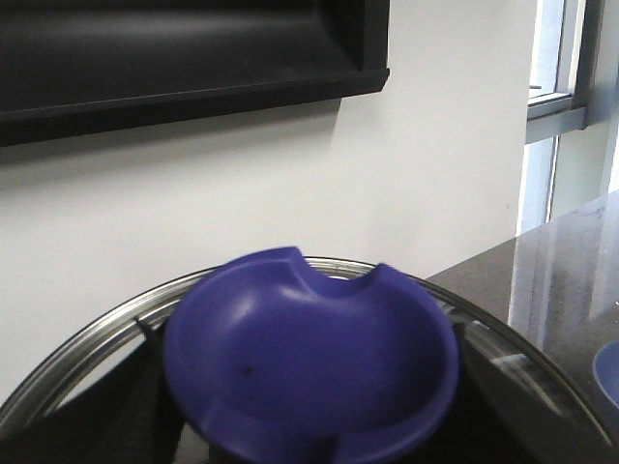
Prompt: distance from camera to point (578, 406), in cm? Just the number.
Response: 15.3

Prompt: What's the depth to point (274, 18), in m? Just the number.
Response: 0.442

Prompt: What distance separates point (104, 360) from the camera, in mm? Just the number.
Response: 161

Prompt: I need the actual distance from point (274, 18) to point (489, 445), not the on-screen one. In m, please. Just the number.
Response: 0.432

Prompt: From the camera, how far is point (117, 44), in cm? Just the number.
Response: 35.6

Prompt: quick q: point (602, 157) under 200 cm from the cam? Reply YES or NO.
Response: YES

